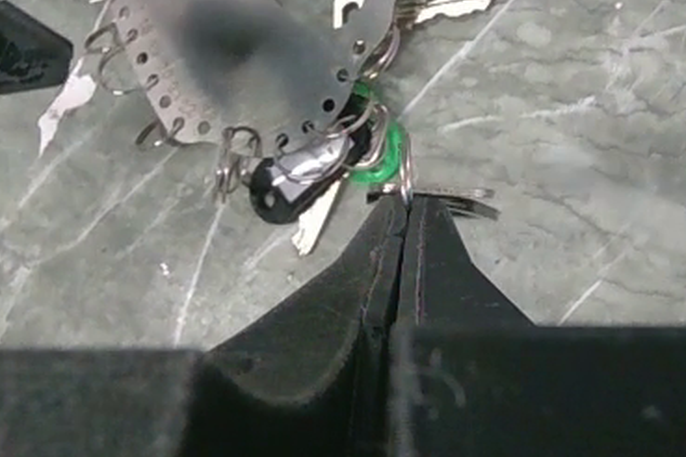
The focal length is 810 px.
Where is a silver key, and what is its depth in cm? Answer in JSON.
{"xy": [313, 220], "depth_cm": 25.0}
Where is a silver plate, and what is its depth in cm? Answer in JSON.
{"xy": [231, 64], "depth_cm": 26.6}
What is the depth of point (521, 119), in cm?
23.4
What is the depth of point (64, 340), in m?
0.273
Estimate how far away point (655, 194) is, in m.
0.219
